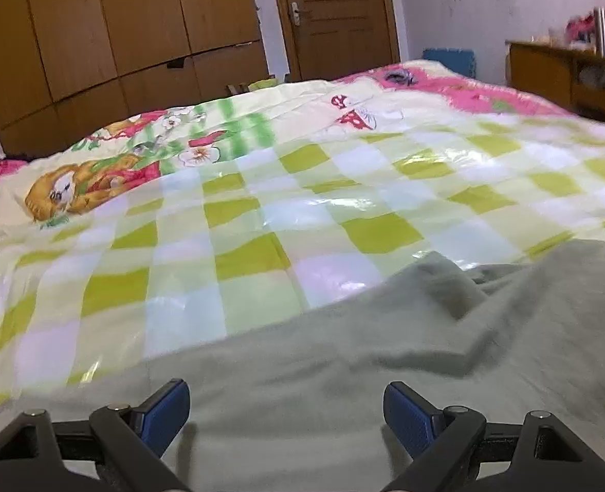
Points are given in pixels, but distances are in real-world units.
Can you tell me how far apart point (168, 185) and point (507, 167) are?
43.1 centimetres

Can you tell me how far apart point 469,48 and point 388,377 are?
2.599 m

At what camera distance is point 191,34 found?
1.873m

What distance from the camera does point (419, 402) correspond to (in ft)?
0.354

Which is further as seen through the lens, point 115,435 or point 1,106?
point 1,106

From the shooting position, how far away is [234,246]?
31.8 centimetres

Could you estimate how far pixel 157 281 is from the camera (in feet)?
0.925

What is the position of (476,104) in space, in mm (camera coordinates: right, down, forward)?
(368, -310, 716)

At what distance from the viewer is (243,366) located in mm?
183

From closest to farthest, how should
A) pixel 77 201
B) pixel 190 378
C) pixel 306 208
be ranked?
pixel 190 378 → pixel 306 208 → pixel 77 201

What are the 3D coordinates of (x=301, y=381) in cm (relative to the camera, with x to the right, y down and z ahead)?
(0.0, 6.2, 16.8)

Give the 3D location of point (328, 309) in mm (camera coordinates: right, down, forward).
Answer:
(15, 37, 222)

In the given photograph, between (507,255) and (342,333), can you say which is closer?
(342,333)

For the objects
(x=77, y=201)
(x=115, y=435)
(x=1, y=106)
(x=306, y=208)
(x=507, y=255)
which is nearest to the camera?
(x=115, y=435)

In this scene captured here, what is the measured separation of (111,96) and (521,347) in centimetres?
229.2

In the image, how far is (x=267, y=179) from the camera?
473mm

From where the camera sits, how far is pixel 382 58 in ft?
9.164

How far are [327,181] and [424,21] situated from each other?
2.770 metres

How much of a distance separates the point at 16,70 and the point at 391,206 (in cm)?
237.7

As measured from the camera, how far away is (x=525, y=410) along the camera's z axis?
13.4 cm

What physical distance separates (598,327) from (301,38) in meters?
2.896

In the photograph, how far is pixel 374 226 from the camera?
32.2 cm
